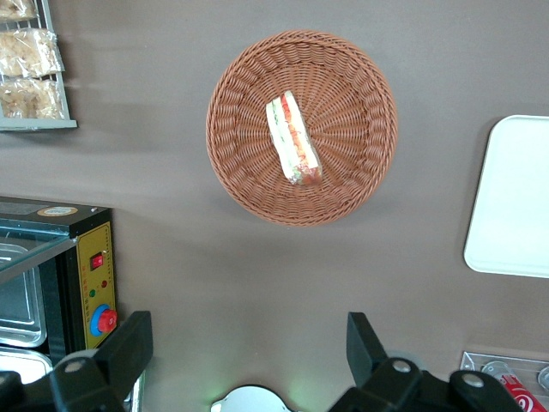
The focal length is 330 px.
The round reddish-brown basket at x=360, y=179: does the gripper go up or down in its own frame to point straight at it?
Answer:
Move up.
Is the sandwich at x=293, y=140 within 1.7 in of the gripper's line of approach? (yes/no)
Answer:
No
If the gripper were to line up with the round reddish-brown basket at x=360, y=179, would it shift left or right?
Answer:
That's right.
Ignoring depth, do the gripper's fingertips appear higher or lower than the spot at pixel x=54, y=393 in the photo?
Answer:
The gripper's fingertips are higher in the photo.
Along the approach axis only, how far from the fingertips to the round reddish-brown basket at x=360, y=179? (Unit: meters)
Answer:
0.385 m ahead.
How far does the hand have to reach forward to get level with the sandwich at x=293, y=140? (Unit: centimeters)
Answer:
Approximately 32.8 cm.
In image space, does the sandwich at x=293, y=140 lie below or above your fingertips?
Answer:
The sandwich at x=293, y=140 appears above the fingertips in the camera image.
